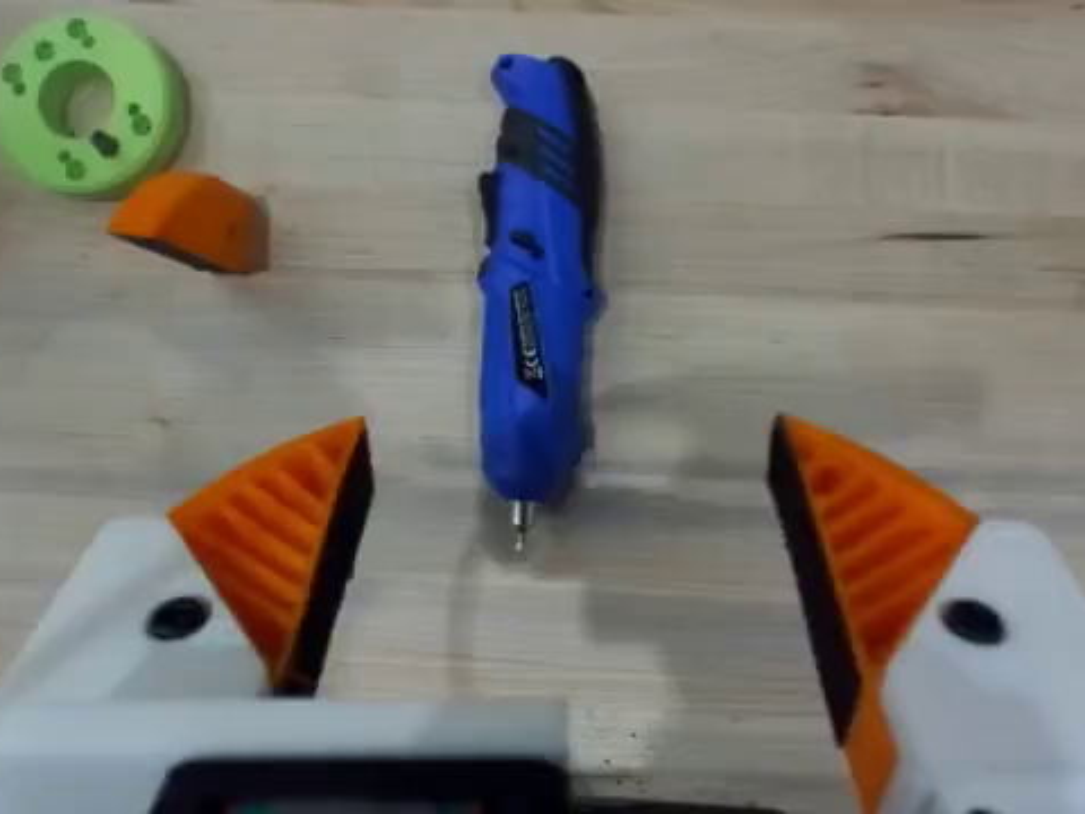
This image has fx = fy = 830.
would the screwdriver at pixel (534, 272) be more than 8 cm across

No.

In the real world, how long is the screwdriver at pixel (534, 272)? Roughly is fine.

The object referred to as the screwdriver at pixel (534, 272) is roughly 20 cm long.

